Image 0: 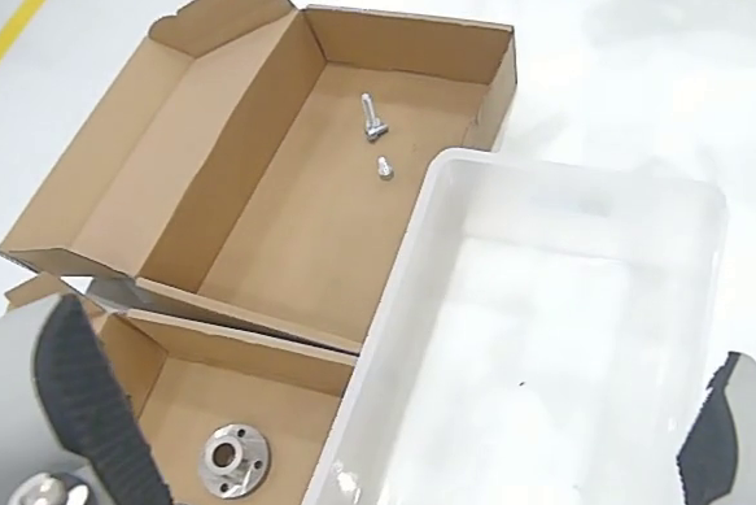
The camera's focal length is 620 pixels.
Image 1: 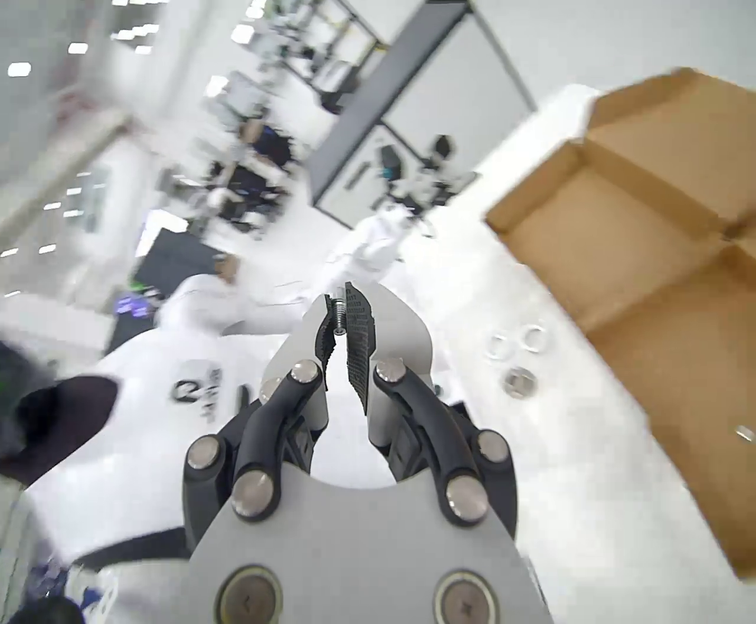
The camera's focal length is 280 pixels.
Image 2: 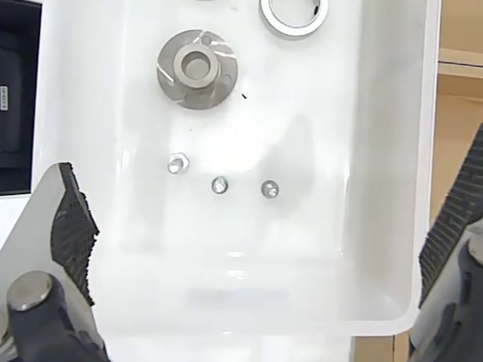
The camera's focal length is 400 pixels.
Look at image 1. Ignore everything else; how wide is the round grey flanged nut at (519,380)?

Close to 5.6 cm.

